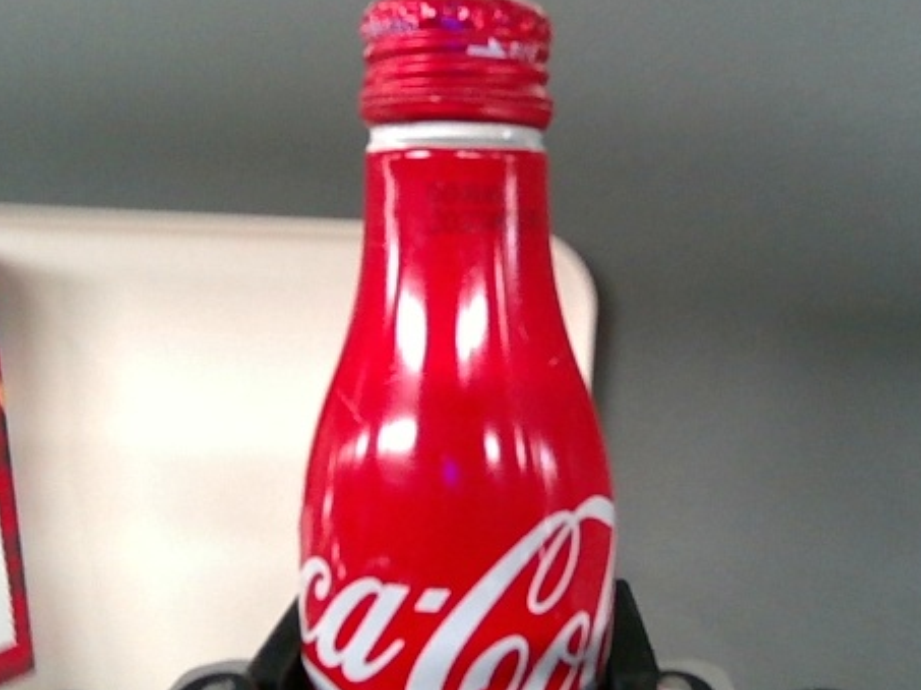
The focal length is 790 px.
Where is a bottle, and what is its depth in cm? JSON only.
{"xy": [456, 469], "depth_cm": 10.3}
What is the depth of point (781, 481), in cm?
33.1
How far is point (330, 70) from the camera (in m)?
0.374
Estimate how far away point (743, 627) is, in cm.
33.0
